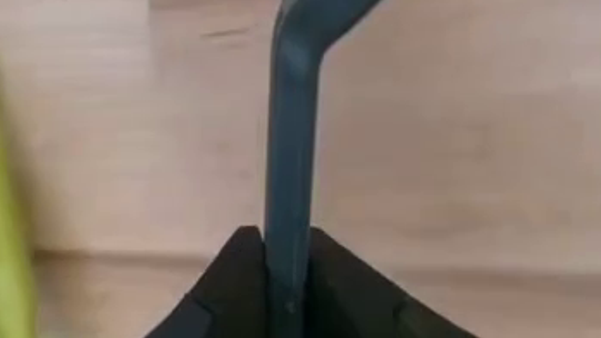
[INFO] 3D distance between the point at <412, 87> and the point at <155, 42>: 62 millimetres
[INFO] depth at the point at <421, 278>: 142 millimetres
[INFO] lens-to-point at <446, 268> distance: 141 millimetres
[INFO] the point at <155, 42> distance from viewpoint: 134 millimetres
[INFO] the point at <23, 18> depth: 136 millimetres
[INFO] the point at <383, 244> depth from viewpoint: 141 millimetres
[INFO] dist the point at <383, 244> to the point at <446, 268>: 16 millimetres
